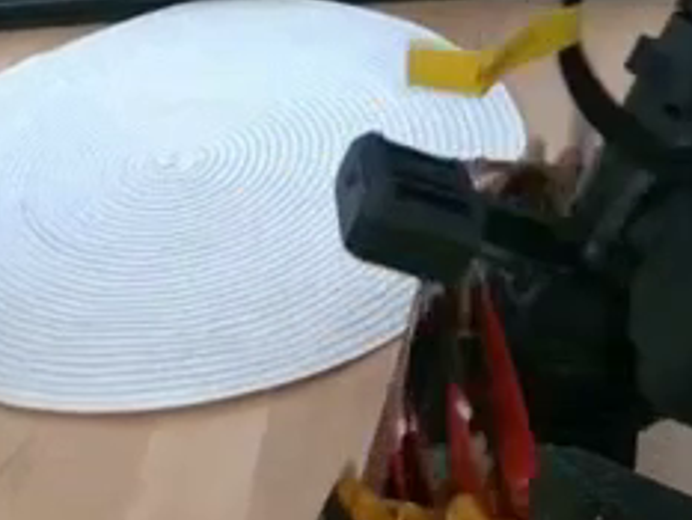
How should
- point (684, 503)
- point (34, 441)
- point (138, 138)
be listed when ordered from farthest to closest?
point (138, 138), point (34, 441), point (684, 503)

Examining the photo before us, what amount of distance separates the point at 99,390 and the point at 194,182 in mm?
155

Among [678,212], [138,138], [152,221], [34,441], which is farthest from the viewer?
[138,138]

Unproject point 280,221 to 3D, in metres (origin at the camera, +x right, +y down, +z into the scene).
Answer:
(-0.035, -0.019, 0.493)

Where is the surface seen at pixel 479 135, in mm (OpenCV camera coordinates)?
(67, -65, 536)

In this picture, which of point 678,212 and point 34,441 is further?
point 34,441

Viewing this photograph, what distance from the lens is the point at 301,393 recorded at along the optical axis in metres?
0.403

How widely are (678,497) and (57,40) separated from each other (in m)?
0.659

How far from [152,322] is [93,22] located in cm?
34.2

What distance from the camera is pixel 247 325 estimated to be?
43.5 cm

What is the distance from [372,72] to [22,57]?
0.254 meters

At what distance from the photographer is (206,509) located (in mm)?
361

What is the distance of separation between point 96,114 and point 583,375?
1.297 ft

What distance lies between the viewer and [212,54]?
0.633m

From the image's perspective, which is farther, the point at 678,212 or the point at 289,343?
the point at 289,343

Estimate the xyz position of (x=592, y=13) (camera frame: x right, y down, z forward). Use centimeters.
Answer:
(14.3, -14.8, 62.8)

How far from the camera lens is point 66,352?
42.8 cm

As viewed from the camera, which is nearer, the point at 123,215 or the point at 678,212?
the point at 678,212

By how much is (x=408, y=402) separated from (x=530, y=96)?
0.313 m

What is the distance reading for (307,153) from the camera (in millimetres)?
538

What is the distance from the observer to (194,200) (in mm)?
513

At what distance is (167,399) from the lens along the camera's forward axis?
403 millimetres

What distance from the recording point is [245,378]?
0.410 m
